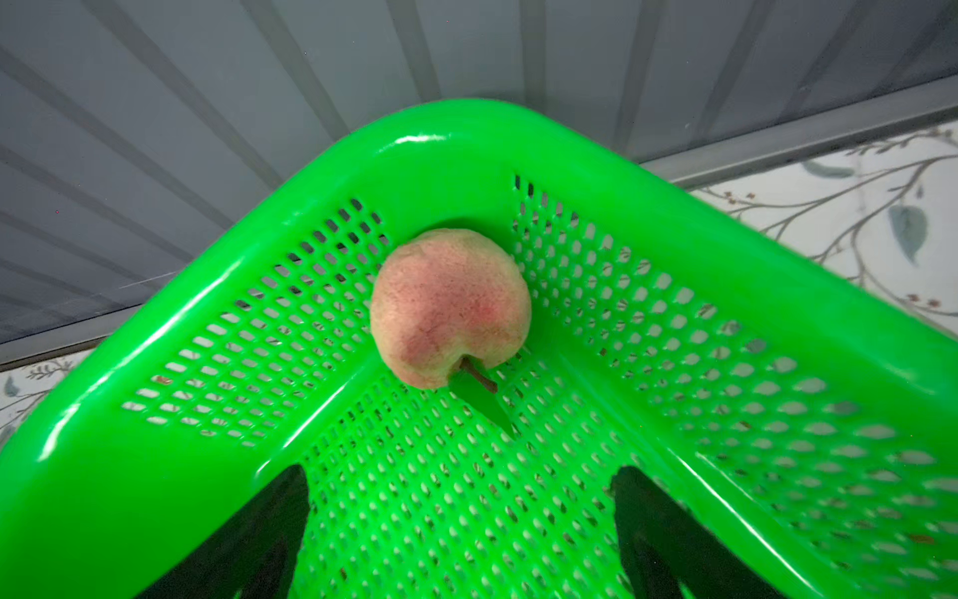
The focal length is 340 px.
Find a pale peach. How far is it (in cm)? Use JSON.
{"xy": [450, 306], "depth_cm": 13.0}
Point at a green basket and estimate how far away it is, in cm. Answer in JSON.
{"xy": [156, 442], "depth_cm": 14.7}
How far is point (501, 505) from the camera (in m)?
0.155
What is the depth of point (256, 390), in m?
0.174
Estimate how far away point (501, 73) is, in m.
0.170
